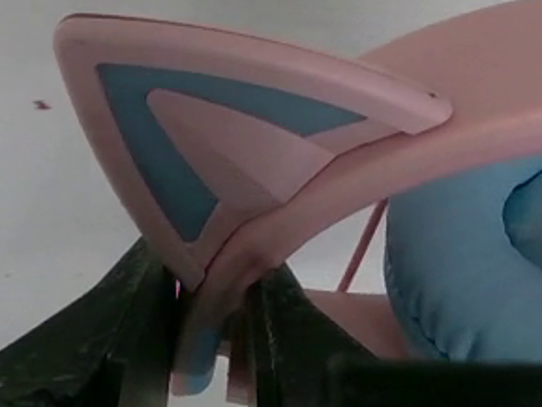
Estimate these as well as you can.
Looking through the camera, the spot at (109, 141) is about 10 cm away.
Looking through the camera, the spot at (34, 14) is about 28 cm away.
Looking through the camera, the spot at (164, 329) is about 10 cm away.
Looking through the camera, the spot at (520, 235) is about 12 cm away.
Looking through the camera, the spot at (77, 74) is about 10 cm away.
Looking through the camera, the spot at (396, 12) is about 37 cm away.
